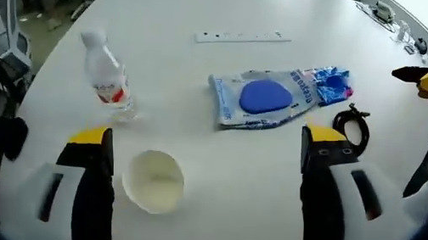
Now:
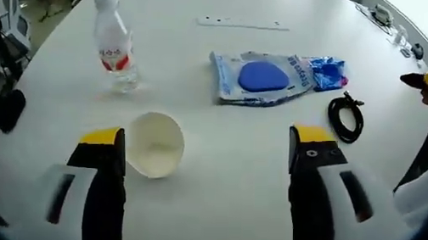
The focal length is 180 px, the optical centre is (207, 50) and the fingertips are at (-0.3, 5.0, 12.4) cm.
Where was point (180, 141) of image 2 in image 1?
[180, 178]
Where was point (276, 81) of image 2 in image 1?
[279, 100]
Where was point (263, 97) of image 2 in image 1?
[266, 119]
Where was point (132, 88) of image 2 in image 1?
[130, 117]
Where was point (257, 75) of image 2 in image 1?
[259, 96]
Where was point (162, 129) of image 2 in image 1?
[161, 167]
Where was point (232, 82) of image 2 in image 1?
[233, 105]
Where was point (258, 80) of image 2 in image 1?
[260, 101]
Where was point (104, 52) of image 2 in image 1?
[98, 86]
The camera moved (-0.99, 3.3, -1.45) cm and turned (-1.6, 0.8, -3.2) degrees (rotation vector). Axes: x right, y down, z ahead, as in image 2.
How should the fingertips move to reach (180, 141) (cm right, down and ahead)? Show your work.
Same point in image 1: (180, 178)
Lens distortion: too large to triangulate
Depth by eye ≈ 18.1 cm
Right of the camera ≈ -3.0 cm
Down from the camera ≈ 10.2 cm
From the fingertips = (right, down, depth) − fingertips = (-3.0, 10.2, 18.1) − (-0.3, 5.0, 12.4) = (-2.7, 5.2, 5.7) cm
Between the fingers? no
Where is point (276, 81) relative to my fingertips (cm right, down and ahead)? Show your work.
Same point in image 1: (279, 100)
Lens distortion: too large to triangulate
Depth by eye ≈ 33.8 cm
Right of the camera ≈ 13.9 cm
Down from the camera ≈ 6.3 cm
From the fingertips = (right, down, depth) − fingertips = (13.9, 6.3, 33.8) − (-0.3, 5.0, 12.4) = (14.2, 1.3, 21.4) cm
Between the fingers? no
